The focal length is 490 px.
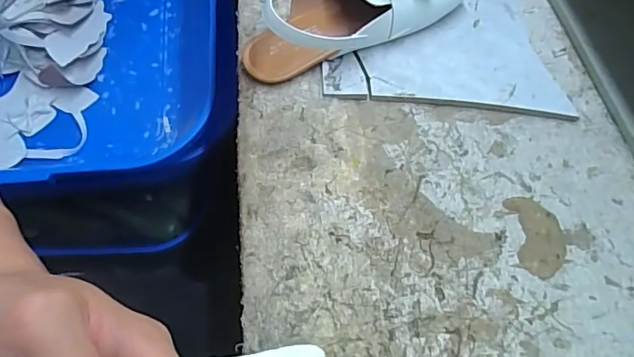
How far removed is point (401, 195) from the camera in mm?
372

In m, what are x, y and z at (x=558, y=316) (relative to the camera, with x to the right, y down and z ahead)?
(0.156, 0.088, 0.329)

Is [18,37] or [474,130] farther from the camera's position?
[18,37]

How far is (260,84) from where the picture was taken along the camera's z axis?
1.371ft

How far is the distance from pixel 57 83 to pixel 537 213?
79.3 cm

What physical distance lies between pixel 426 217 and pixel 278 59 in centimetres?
18.1

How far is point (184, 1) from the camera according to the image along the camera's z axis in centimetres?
91.0

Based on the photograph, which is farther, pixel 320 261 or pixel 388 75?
pixel 388 75

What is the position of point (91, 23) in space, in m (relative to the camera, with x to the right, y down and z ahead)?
(-0.406, -0.280, 0.848)

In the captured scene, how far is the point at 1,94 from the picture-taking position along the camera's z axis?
2.734 feet

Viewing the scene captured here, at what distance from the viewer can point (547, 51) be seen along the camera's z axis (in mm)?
432

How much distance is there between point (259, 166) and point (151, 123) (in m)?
0.514

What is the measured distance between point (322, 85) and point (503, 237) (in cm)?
18.7

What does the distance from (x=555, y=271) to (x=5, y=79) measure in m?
0.891

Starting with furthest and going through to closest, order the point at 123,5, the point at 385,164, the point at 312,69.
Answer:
the point at 123,5 > the point at 312,69 > the point at 385,164

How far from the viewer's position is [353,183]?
1.238ft

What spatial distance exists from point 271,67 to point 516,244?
0.236 metres

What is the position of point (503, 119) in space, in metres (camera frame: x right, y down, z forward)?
(0.152, -0.049, 0.402)

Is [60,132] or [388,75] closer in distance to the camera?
[388,75]

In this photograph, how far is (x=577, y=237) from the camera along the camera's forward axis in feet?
1.161

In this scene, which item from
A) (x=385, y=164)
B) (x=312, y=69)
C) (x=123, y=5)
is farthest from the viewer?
(x=123, y=5)

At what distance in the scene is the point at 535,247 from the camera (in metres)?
0.351

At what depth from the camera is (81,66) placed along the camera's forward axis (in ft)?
2.736
